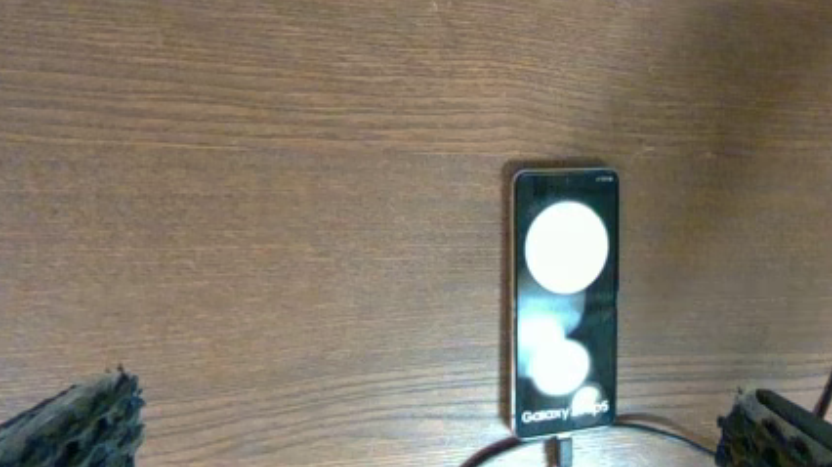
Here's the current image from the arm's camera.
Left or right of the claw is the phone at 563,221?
Right

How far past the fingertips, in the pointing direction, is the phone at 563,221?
Approx. 26.6 centimetres

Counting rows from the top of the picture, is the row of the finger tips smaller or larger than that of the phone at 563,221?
Larger

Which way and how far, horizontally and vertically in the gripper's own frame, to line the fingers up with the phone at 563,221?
7.2 centimetres right / 11.1 centimetres down

